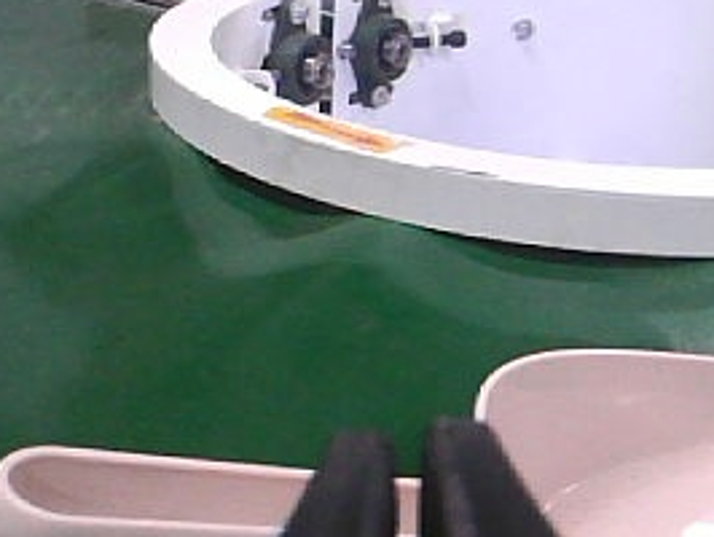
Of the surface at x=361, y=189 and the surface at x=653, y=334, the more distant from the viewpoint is the surface at x=361, y=189.
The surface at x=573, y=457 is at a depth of 442 millimeters.
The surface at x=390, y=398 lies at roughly 501 millimeters from the camera.
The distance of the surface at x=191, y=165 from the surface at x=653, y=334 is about 287 millimeters.
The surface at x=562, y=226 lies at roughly 624 millimeters from the camera.
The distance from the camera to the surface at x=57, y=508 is 290 millimeters.
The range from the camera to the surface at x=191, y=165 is 729 millimeters.
